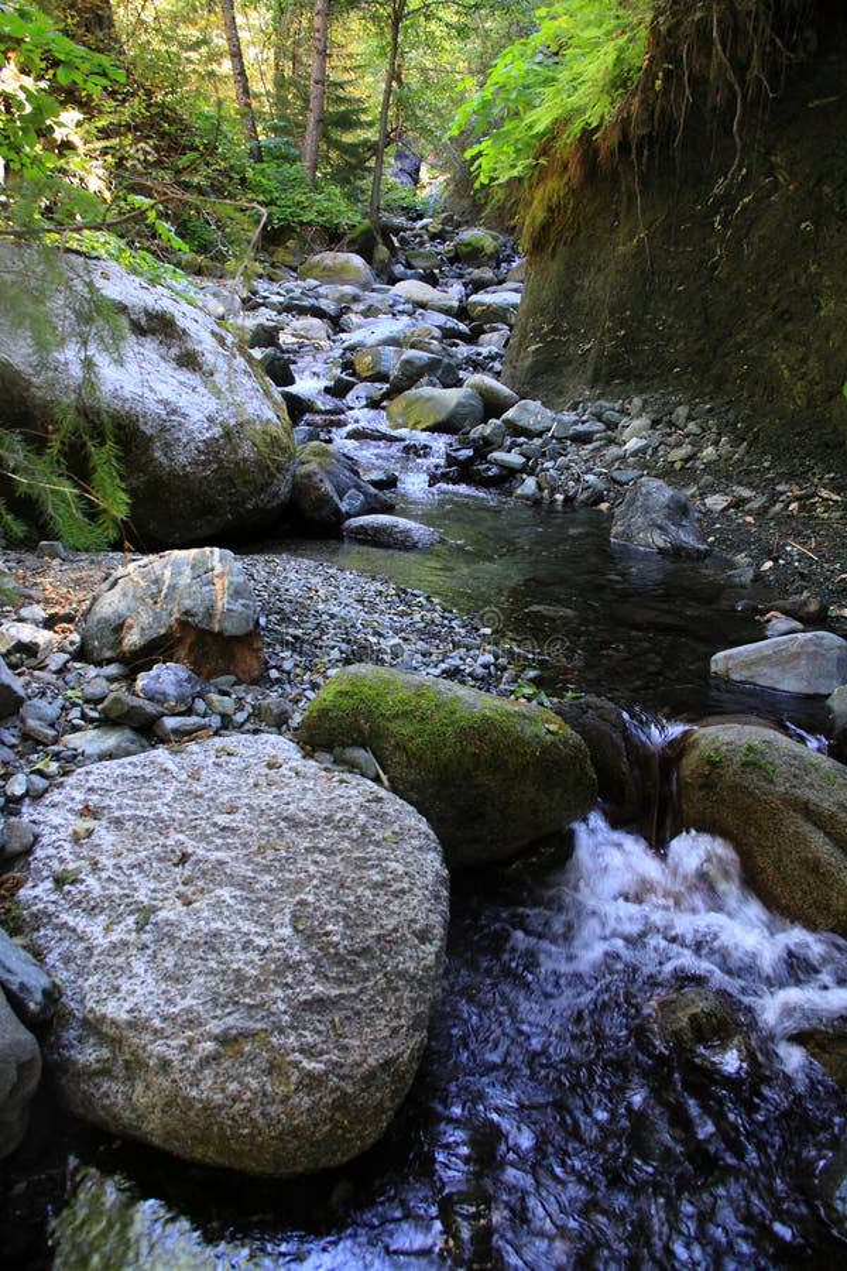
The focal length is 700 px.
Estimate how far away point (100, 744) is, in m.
2.89
